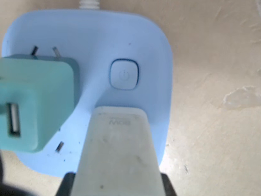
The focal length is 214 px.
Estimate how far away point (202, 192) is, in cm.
15.9
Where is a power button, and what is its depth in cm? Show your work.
Location: (124, 75)
Edges: (109, 74), (138, 74)
Apparent span = 138 − 109 = 29 px
Actual span ≈ 1.6 cm
Depth = focal length × actual span ÷ apparent span = 214 × 1.6 ÷ 29 = 11.8 cm
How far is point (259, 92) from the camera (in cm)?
13.7
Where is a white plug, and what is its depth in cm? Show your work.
Location: (116, 170)
Edges: (73, 183), (163, 183)
Apparent span = 163 − 73 = 90 px
Actual span ≈ 3.1 cm
Depth = focal length × actual span ÷ apparent span = 214 × 3.1 ÷ 90 = 7.4 cm
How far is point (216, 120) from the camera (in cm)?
14.5
